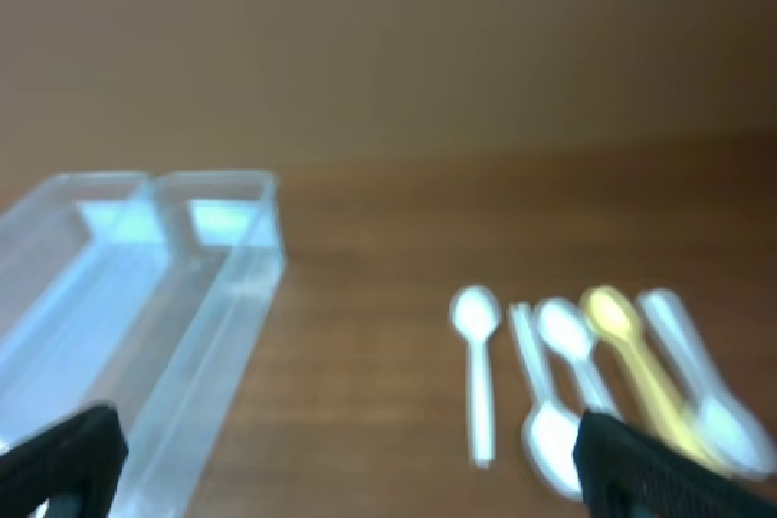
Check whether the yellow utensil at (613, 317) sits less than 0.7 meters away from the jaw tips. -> Yes.
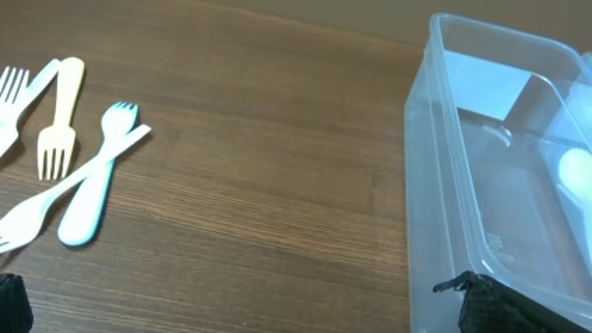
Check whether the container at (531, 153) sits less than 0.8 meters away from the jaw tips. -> Yes.
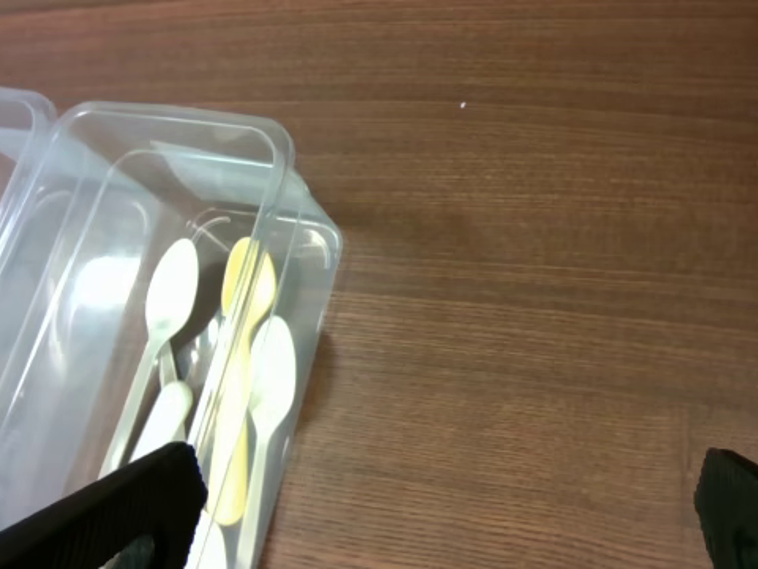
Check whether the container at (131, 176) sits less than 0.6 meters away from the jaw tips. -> Yes.
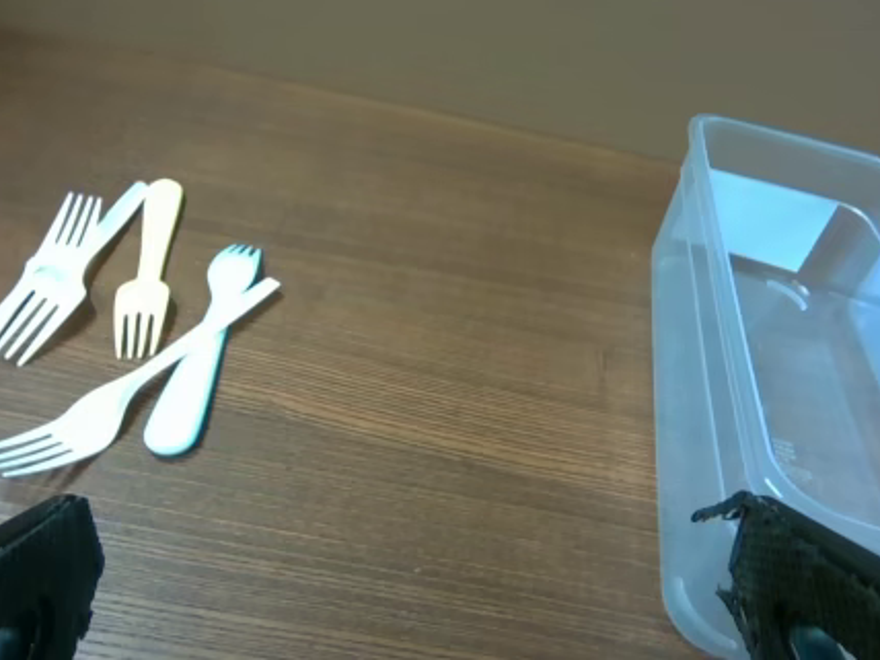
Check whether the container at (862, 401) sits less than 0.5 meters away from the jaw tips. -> Yes.
